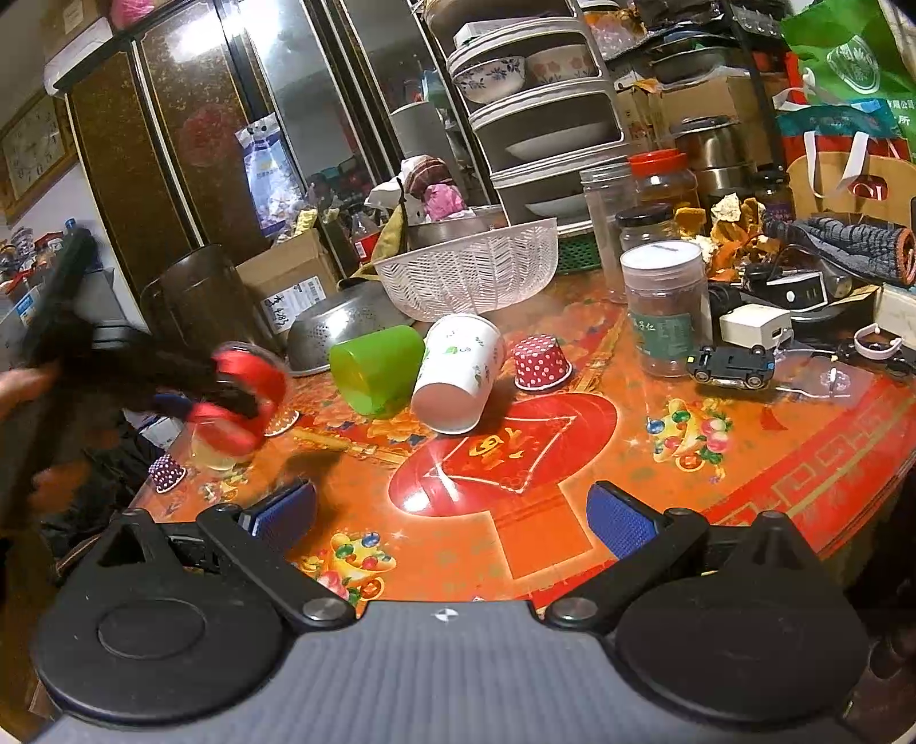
Whats the length of the white printed paper cup at pixel (458, 372)
a. 44 millimetres b. 97 millimetres
b
In terms of distance to the camera, which is greater: the orange tablecloth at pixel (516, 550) or the white printed paper cup at pixel (458, 372)?
a. the orange tablecloth b. the white printed paper cup
b
would the white printed paper cup at pixel (458, 372) be more than 30 millimetres across
a. No b. Yes
b
Determine the distance from the green cup at pixel (378, 367) to the white printed paper cup at pixel (458, 372).
a. 154 millimetres b. 223 millimetres c. 323 millimetres d. 106 millimetres
d
What distance is the green cup at pixel (378, 367) from the camera at?
a. 1661 millimetres b. 794 millimetres c. 181 millimetres d. 379 millimetres
d
